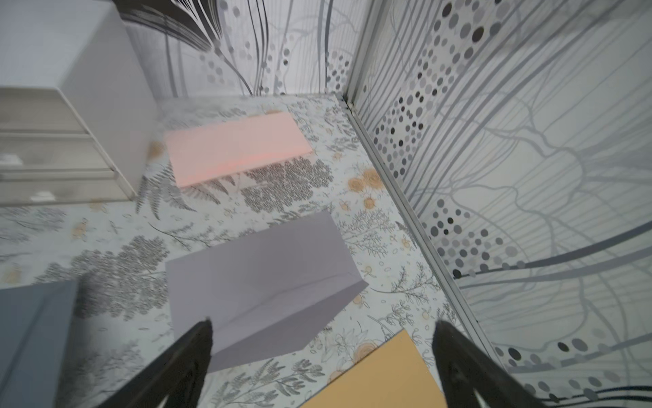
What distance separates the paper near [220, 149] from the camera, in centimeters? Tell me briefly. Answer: Close to 37.3 centimetres.
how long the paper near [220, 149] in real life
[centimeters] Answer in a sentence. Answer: It measures roughly 21.7 centimetres.
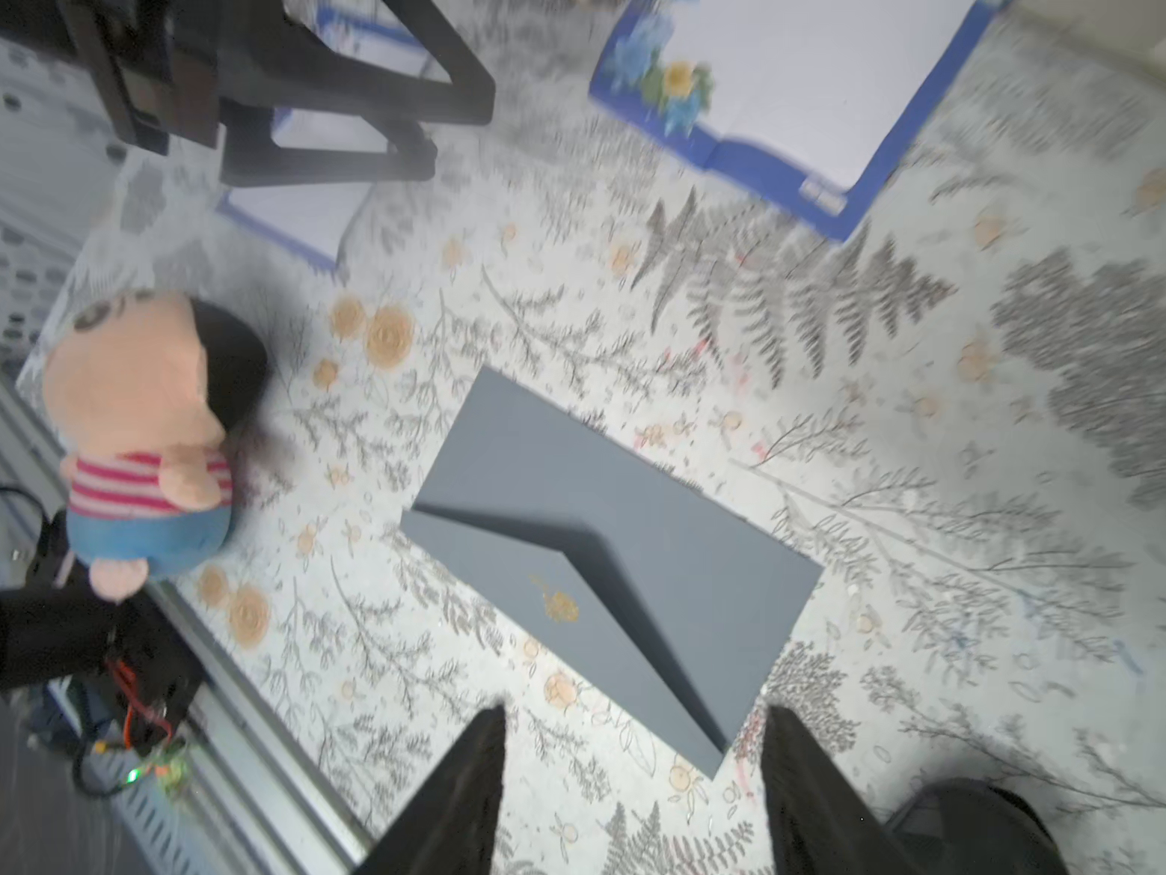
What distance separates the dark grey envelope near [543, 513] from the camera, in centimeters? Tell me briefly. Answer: Close to 28.5 centimetres.
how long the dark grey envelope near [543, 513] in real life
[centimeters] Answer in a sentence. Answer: It measures roughly 21.9 centimetres.
